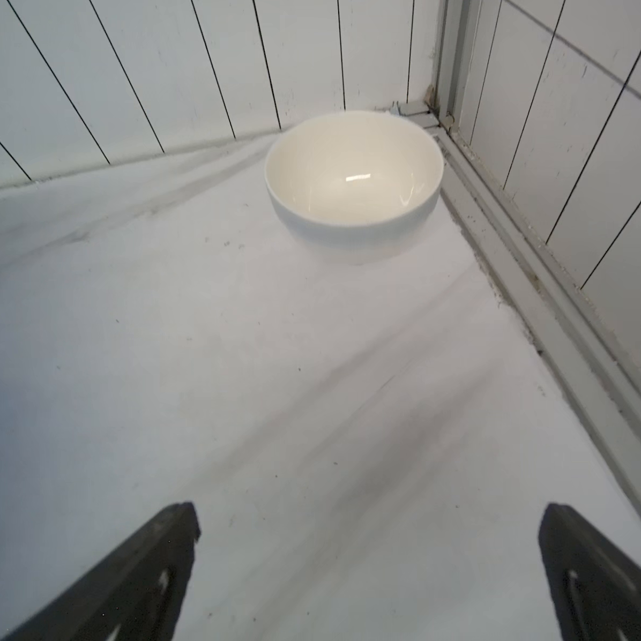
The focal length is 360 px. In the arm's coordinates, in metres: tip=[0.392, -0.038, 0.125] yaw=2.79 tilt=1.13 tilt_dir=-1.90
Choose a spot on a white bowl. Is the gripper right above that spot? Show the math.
White bowl: pixel (356, 166)
Spot straight below the gripper: (378, 570)
Offset right in the picture ≈ -0.019 m
Offset up in the picture ≈ 0.281 m
Picture right, in the arm's axes = (cos(yaw), sin(yaw)) = (cos(2.79), sin(2.79)) = (-0.939, 0.344)
Picture up, in the arm's axes = (-sin(yaw), cos(yaw)) = (-0.344, -0.939)
Move = offset right × picture right + offset up × picture up = -0.019 × (-0.939, 0.344) + 0.281 × (-0.344, -0.939) = (-0.079, -0.270) m
Goal = tip + move = (0.392, -0.038) + (-0.079, -0.270) = (0.313, -0.308) m
Length of the move = √((-0.079)² + (-0.270)²) = 0.281 m
Lined up (within 0.02 m)? 0.281 ≥ 0.02, so no
